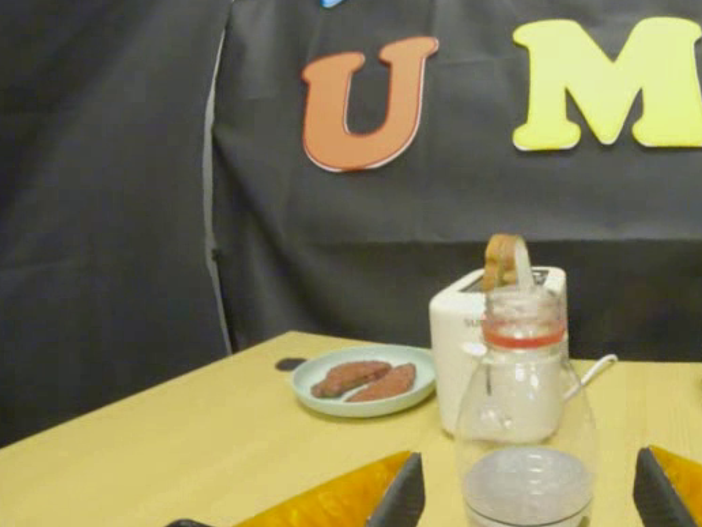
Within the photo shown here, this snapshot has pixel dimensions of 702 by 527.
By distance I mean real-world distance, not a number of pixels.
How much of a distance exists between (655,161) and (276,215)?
779mm

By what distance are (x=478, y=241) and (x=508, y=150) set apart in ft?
0.606

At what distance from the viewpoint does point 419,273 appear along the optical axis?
2.603ft

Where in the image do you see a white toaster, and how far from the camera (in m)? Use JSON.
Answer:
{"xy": [459, 332], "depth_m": 0.389}

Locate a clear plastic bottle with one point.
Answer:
[528,456]

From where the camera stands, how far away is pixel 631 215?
0.564m

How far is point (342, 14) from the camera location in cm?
95.5

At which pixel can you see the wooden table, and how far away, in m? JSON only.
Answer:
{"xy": [188, 456], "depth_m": 0.459}

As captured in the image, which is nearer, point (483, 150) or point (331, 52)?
point (483, 150)

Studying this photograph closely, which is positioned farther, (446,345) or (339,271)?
(339,271)

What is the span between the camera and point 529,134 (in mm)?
668

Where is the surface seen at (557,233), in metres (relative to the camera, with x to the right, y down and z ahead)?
(0.314, -0.056, 0.633)

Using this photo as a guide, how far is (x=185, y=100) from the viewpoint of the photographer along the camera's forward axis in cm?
111.8

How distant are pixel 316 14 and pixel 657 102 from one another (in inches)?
34.76

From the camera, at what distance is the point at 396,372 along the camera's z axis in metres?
0.558

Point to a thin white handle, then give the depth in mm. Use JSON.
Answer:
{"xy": [595, 371], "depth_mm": 453}

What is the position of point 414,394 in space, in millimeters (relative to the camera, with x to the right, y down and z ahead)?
(64, 168, 482)

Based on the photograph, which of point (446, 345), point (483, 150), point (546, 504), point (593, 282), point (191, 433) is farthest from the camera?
point (483, 150)

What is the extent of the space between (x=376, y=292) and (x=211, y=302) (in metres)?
0.526

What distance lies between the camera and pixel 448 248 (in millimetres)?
754

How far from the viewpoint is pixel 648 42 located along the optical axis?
54.1 cm
